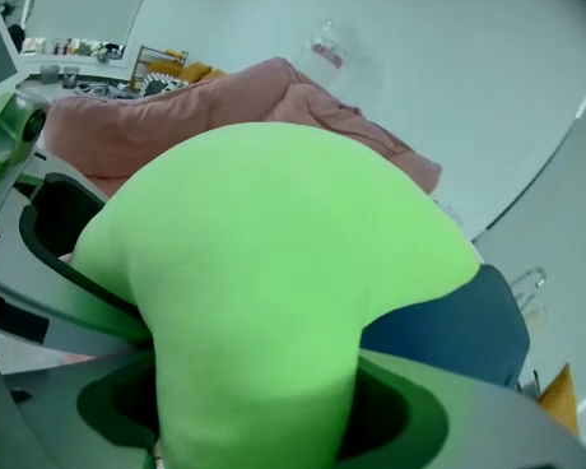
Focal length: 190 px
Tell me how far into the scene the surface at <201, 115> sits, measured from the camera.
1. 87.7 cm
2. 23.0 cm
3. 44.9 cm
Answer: 3
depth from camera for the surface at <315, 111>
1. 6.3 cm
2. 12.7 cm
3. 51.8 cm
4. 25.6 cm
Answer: 3
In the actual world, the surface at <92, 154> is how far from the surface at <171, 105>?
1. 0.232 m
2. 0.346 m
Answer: 1
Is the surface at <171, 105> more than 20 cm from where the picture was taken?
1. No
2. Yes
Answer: 2
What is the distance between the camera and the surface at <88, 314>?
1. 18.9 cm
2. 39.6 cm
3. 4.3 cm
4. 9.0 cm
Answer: 3
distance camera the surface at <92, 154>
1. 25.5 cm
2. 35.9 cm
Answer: 1
